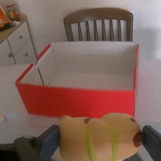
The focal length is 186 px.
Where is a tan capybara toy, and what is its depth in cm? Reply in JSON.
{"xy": [99, 141], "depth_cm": 12.3}
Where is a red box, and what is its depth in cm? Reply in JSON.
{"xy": [79, 99], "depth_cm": 38.9}
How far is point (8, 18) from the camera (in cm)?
109.0
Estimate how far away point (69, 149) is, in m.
0.125
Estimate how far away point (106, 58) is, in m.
0.556
